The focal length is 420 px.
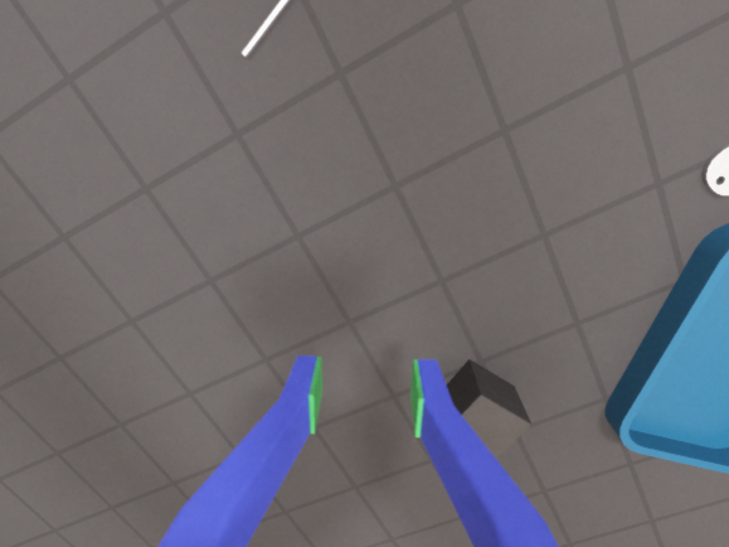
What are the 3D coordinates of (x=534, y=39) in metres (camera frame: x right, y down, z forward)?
(0.069, -0.095, 0.174)

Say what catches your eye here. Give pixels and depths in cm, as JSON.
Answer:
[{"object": "cube", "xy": [489, 406], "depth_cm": 20.2}, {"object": "tray", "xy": [710, 363], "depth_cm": 22.0}]

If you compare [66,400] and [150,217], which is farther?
[66,400]

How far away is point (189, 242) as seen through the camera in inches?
8.37

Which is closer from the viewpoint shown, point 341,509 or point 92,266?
point 92,266

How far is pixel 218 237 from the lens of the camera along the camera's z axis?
0.21 meters

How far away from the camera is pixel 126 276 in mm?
221

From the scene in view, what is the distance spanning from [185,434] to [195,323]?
0.08m

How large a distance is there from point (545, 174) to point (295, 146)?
4.50 inches

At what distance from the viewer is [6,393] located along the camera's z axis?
0.25 m

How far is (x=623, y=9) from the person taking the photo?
0.17 meters

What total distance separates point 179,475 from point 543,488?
23.2 cm

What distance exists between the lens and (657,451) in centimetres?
22.6

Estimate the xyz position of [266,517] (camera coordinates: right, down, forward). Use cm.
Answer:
(-6.6, 16.4, 28.2)

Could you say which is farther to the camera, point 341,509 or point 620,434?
point 341,509

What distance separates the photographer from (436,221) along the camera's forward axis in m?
0.20

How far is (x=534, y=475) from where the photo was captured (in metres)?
0.26

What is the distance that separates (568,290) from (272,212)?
152mm
